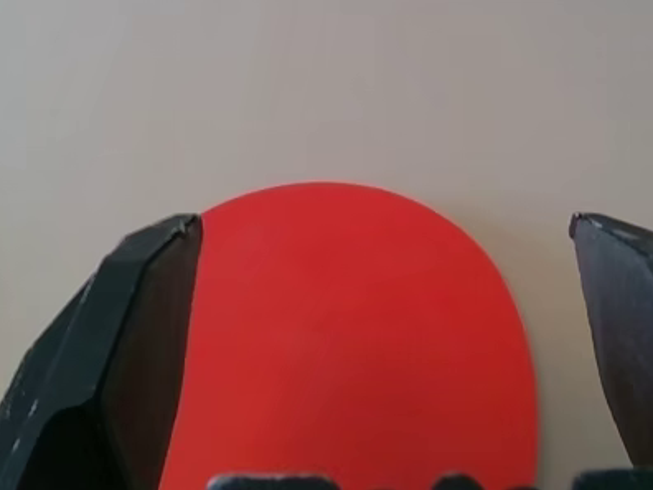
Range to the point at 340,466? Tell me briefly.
In this image, the depth of the point at 340,466 is roughly 0.174 m.
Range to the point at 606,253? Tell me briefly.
In this image, the depth of the point at 606,253 is roughly 0.111 m.
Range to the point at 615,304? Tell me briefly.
In this image, the depth of the point at 615,304 is roughly 0.108 m.
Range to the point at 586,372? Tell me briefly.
In this image, the depth of the point at 586,372 is roughly 0.194 m.
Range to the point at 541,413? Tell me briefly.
In this image, the depth of the point at 541,413 is roughly 0.187 m.
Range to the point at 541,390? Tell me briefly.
In this image, the depth of the point at 541,390 is roughly 0.191 m.
